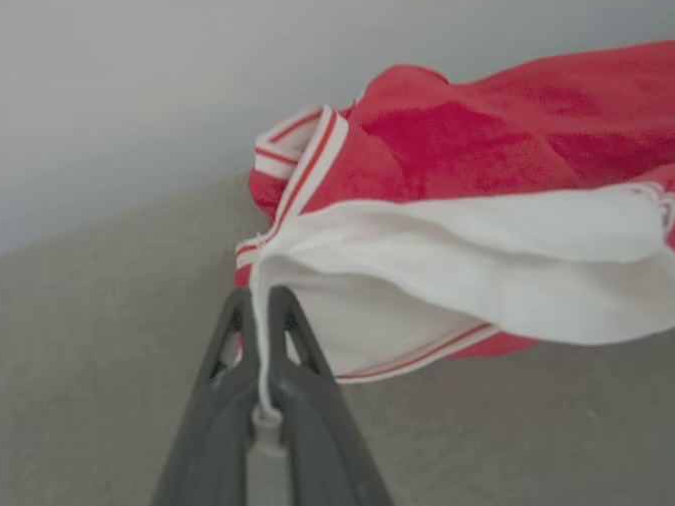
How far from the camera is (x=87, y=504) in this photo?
23.9 centimetres

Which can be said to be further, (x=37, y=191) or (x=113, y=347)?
(x=37, y=191)

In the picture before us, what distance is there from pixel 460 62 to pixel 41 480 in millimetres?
435

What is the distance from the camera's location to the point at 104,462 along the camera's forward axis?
25.0 centimetres

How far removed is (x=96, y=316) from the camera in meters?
0.299

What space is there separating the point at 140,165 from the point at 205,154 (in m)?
0.055

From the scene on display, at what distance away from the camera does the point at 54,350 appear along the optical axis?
28.6 centimetres

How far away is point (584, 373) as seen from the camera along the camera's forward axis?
27.4 centimetres

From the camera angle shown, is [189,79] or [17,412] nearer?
[17,412]

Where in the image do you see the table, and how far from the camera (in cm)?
[527,480], 24.6 cm

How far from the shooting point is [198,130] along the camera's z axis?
0.391 meters

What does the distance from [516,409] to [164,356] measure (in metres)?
0.190

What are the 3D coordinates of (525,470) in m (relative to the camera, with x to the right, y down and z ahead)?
(0.086, 0.101, 0.248)

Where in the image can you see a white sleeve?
(477, 270)

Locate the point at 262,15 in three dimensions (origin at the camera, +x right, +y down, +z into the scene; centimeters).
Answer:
(-5.2, -16.8, 33.6)

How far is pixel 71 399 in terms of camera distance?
26.9 centimetres

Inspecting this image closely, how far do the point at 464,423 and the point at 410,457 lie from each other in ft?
0.106

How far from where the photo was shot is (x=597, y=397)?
0.877ft
